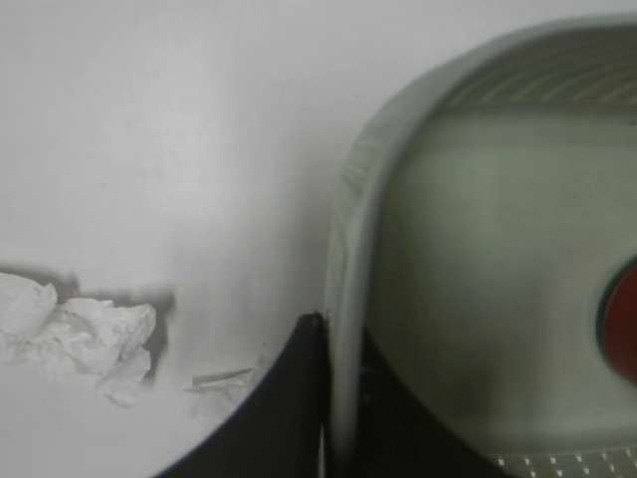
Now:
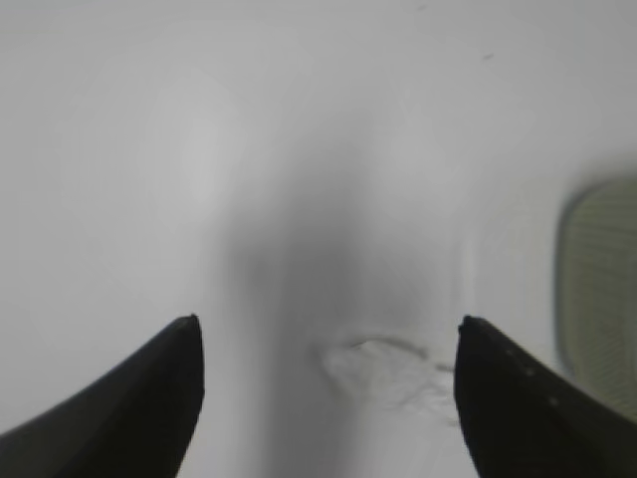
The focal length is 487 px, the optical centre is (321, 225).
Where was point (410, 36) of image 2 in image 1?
out of view
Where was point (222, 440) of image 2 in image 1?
out of view
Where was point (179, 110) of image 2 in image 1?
out of view
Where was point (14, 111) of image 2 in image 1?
out of view
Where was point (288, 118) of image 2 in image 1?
out of view
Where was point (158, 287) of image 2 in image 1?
out of view
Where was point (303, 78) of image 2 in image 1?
out of view
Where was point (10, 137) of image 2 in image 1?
out of view
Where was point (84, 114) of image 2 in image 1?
out of view
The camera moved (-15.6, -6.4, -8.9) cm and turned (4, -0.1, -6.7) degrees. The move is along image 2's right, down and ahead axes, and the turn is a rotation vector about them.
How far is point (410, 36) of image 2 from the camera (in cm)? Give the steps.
Same point in image 1: out of view, so can't triangulate
Depth ≈ 27.7 cm
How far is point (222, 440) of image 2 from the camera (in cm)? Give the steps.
Same point in image 1: out of view, so can't triangulate
Depth ≈ 28.9 cm
